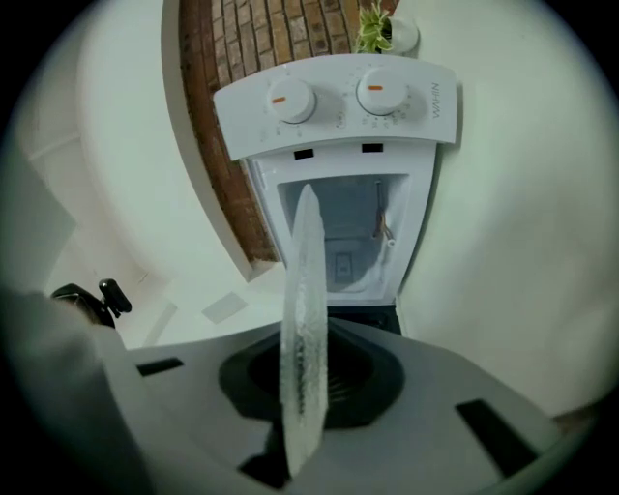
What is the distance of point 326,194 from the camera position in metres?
0.450

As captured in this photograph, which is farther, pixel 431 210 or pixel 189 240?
pixel 189 240

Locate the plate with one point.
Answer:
(305,328)

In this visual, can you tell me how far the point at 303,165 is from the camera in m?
0.161

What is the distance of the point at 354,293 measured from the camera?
1.139 feet

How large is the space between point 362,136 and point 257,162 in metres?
0.125

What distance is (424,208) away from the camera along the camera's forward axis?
17.7 cm

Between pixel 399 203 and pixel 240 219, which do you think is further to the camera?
pixel 240 219

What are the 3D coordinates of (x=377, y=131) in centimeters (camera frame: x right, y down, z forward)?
(6.0, -10.5, 10.8)

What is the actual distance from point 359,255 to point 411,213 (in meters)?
0.303

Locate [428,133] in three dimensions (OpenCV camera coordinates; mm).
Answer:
(113, -109, 98)

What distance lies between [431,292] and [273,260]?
2.503 feet

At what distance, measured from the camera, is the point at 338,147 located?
0.142 m

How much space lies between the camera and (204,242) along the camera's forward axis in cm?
58.7

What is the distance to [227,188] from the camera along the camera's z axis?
580mm

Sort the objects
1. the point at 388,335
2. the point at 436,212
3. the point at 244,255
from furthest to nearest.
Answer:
the point at 244,255 → the point at 436,212 → the point at 388,335

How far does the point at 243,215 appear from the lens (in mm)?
659

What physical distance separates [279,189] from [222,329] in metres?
0.889
